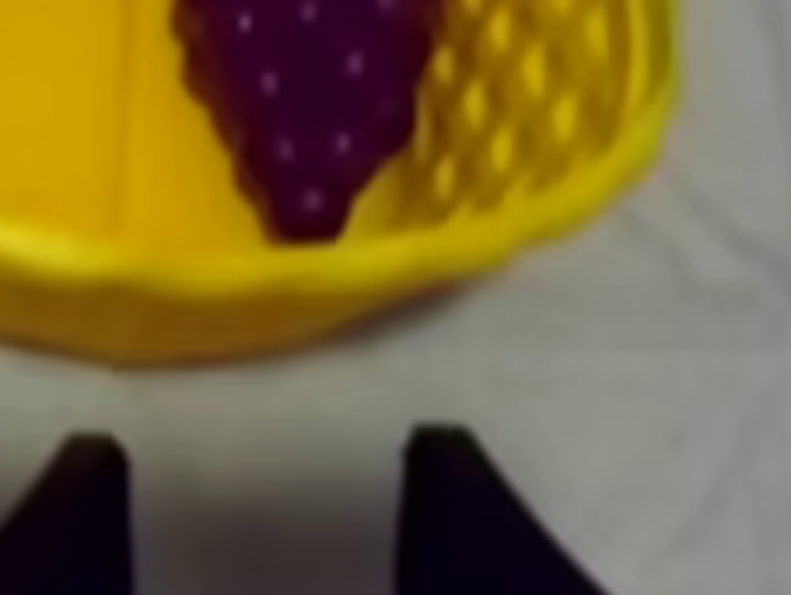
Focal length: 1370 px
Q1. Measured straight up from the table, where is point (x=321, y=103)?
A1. 3.2cm.

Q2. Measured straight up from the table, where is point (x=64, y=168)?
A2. 0.0cm.

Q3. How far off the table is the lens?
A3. 29.6cm.

